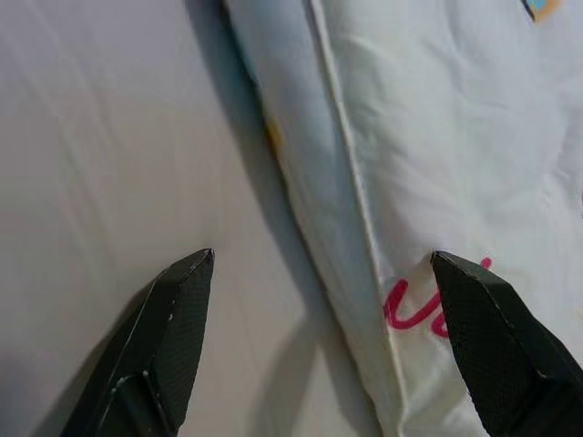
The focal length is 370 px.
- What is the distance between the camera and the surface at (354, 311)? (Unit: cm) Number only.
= 13.2
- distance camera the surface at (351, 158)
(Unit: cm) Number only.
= 10.4
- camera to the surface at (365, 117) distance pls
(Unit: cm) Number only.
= 10.1
